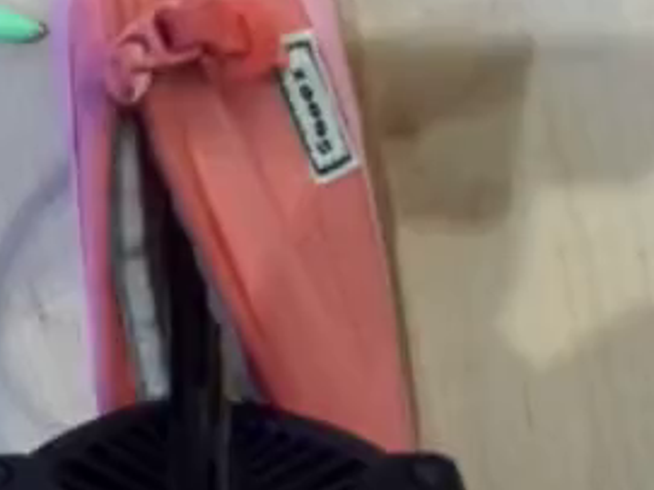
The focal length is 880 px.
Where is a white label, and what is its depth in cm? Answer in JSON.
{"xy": [302, 78], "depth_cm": 22.1}
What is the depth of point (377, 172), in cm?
26.7
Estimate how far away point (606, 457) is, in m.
0.28
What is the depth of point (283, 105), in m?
0.21
